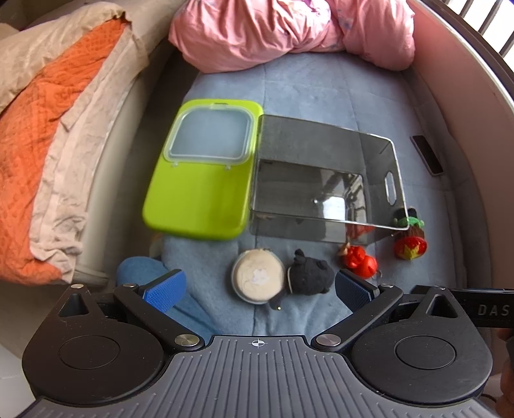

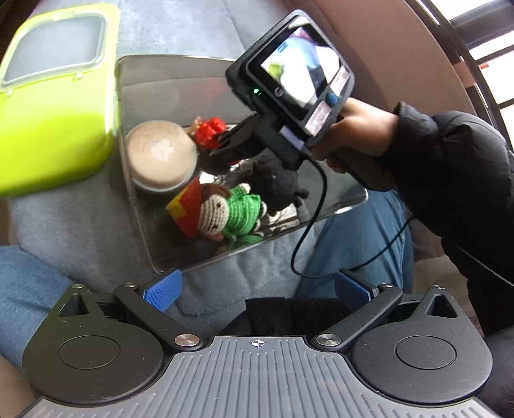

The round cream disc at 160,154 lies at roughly twenty-eight centimetres from the camera.
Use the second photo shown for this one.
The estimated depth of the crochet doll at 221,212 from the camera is twenty-nine centimetres.
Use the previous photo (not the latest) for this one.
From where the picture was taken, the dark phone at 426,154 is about sixty centimetres away.
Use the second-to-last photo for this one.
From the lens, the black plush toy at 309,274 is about forty-one centimetres away.
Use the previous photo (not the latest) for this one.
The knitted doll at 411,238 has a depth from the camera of forty-three centimetres.
